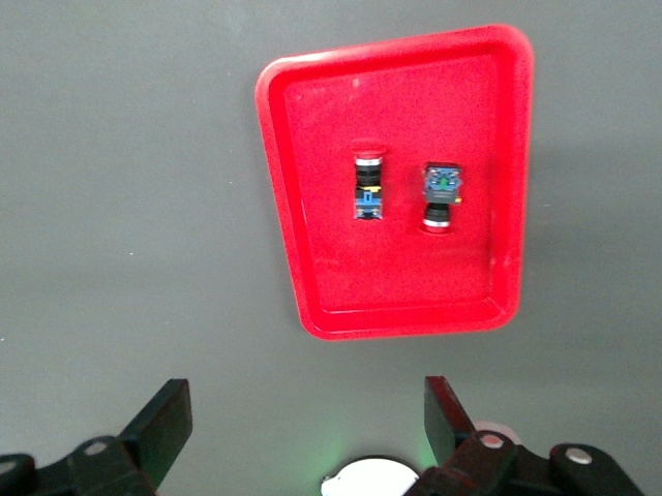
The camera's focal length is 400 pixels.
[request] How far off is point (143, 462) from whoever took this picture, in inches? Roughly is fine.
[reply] 5 in from the camera.
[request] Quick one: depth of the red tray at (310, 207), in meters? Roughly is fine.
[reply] Around 0.47 m.
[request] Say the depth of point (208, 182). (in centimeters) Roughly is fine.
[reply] Maybe 47 cm.
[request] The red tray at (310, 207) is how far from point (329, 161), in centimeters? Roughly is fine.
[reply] My estimate is 6 cm.
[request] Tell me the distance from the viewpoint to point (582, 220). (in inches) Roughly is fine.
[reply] 18 in.
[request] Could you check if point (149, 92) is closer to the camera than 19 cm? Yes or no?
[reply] No.
